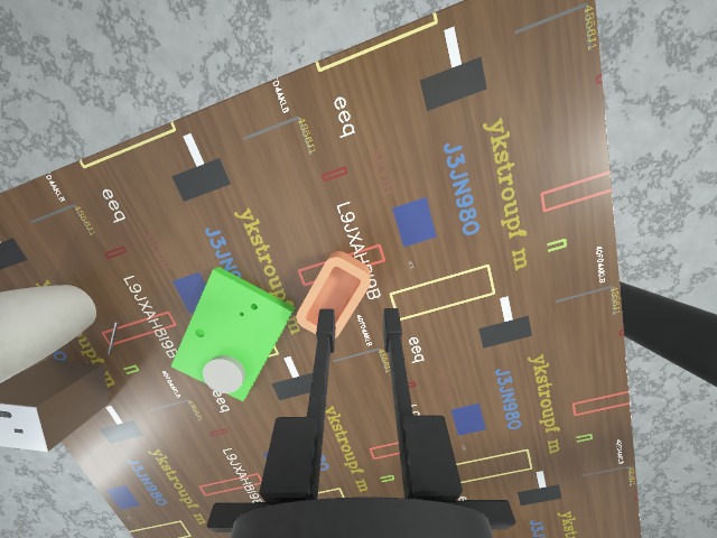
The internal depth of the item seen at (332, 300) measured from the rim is 0.7 inches.
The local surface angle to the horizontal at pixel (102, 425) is 0 degrees.
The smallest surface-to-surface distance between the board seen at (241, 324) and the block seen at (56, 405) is 3.6 inches.
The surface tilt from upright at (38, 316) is 5 degrees.
